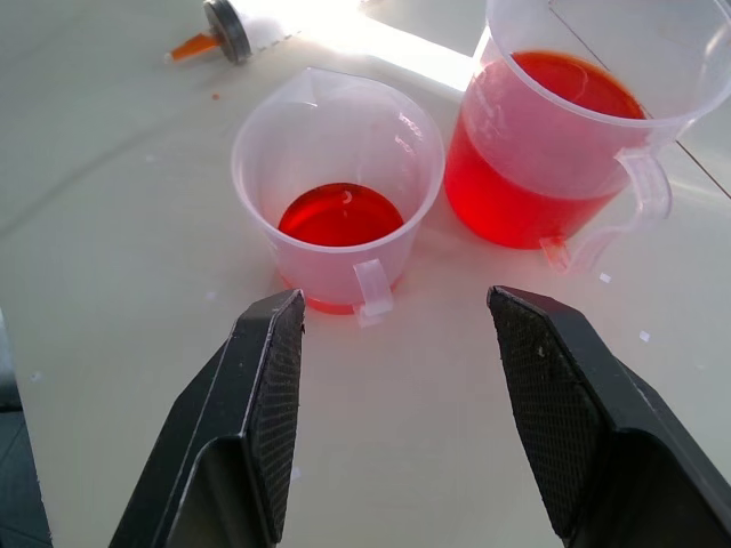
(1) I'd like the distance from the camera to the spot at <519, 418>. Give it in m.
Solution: 0.087 meters
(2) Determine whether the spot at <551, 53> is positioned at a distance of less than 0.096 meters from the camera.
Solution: No
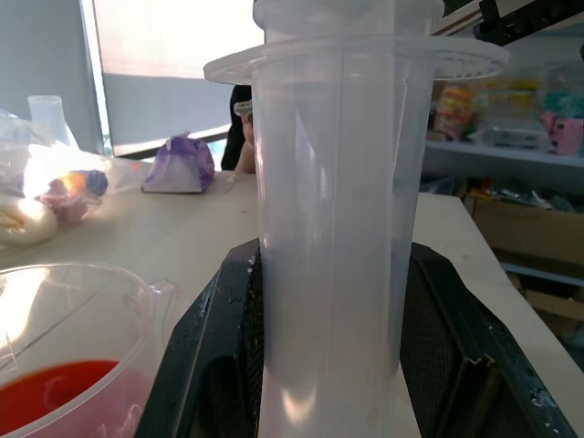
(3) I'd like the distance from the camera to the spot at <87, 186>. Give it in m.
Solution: 0.480 meters
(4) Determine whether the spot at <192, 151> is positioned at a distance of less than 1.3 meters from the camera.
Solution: Yes
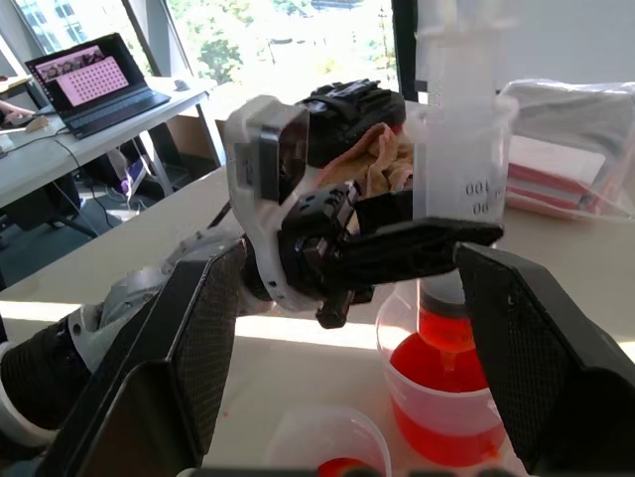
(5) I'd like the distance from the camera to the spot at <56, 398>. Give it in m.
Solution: 0.228 meters
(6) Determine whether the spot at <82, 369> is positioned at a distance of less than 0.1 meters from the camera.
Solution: No
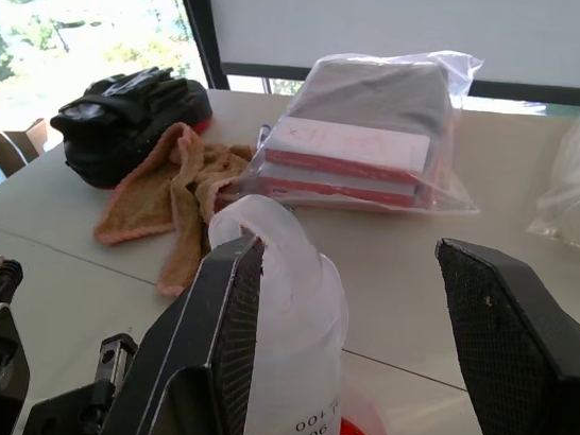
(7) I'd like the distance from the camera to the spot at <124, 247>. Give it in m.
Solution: 0.466 meters
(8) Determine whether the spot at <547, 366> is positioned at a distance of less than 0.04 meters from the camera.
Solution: No
